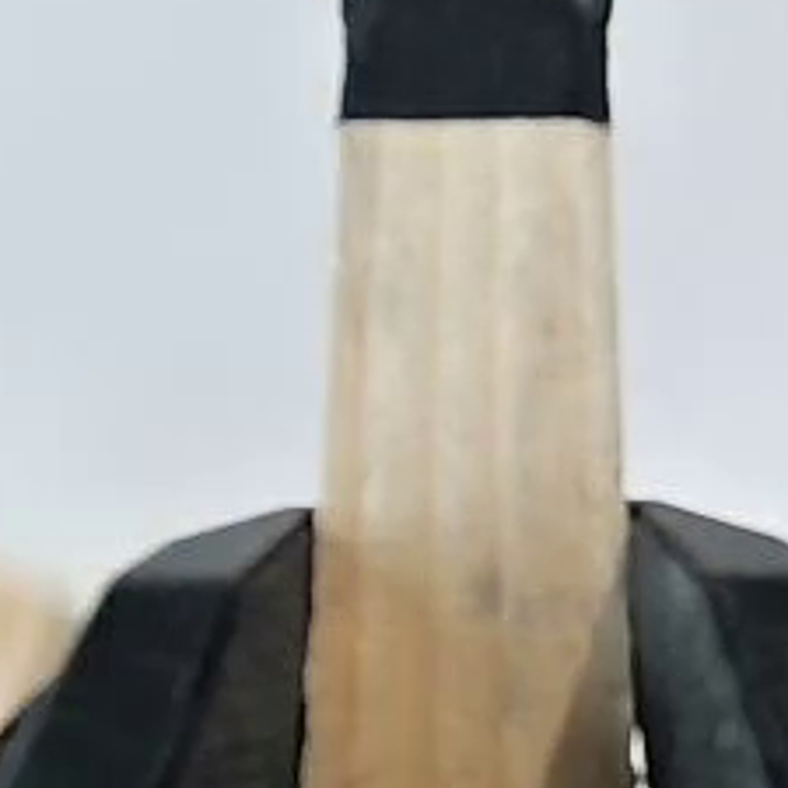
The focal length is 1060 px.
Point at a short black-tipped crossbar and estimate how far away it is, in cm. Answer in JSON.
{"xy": [478, 313], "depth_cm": 10.4}
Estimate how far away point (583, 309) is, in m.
0.10
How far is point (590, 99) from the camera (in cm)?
11.2
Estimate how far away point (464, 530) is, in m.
0.10
